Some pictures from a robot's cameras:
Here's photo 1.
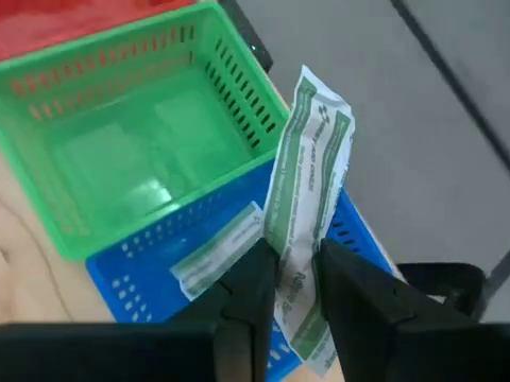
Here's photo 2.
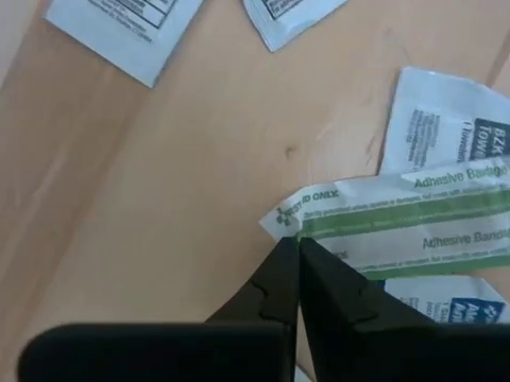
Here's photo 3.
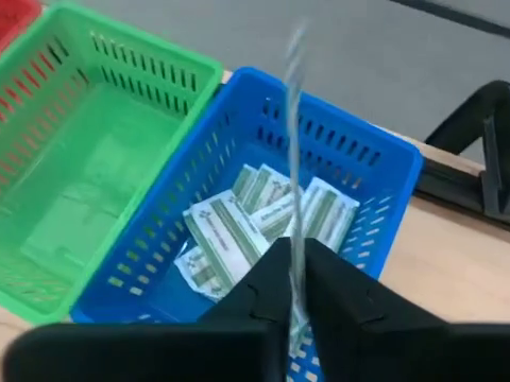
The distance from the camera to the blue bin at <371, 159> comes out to 196mm.
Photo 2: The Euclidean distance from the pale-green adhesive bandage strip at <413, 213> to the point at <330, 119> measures 38mm.
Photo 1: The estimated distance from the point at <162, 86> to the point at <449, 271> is 282mm.
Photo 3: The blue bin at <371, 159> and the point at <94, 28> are 181mm apart.
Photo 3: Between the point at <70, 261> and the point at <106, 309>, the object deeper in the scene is the point at <70, 261>.
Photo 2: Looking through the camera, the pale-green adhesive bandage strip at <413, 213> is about 103mm away.
